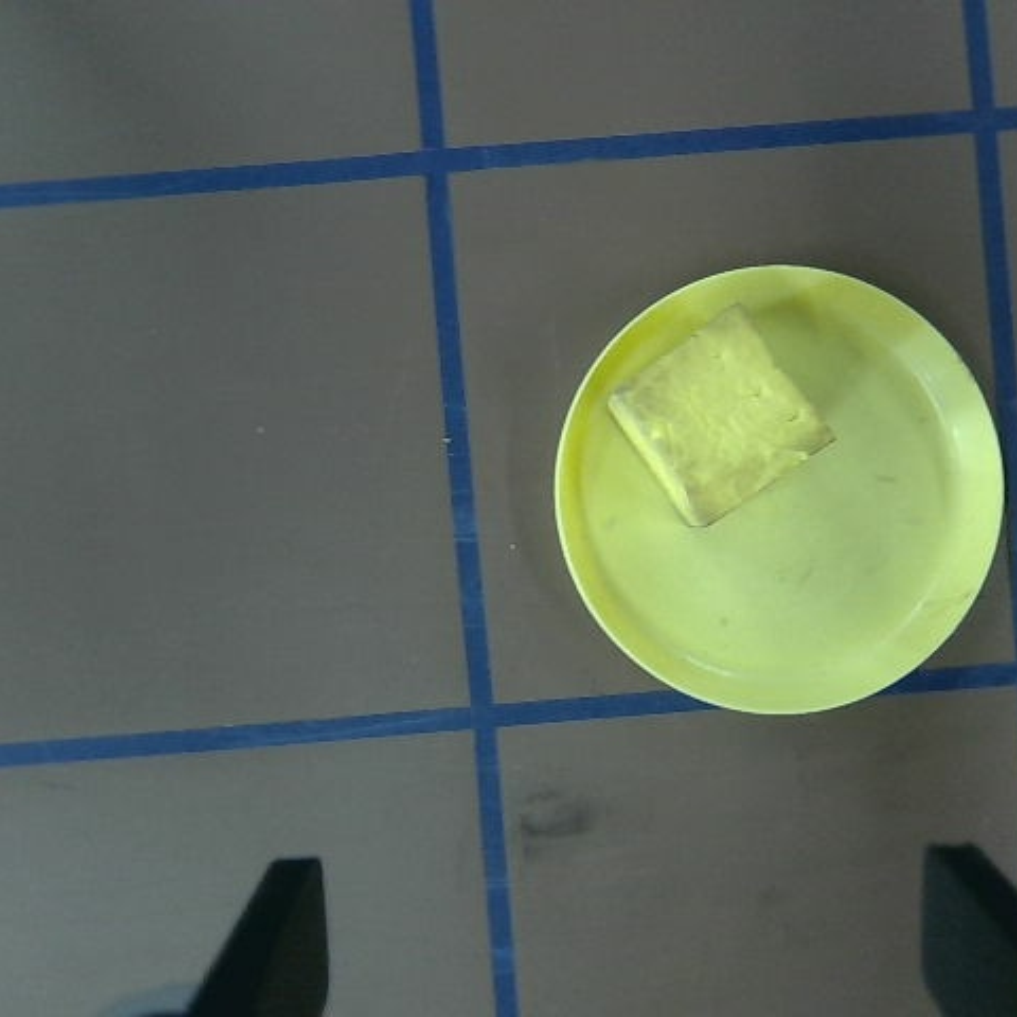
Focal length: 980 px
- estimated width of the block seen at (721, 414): 6 cm.
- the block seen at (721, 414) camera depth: 36 cm.
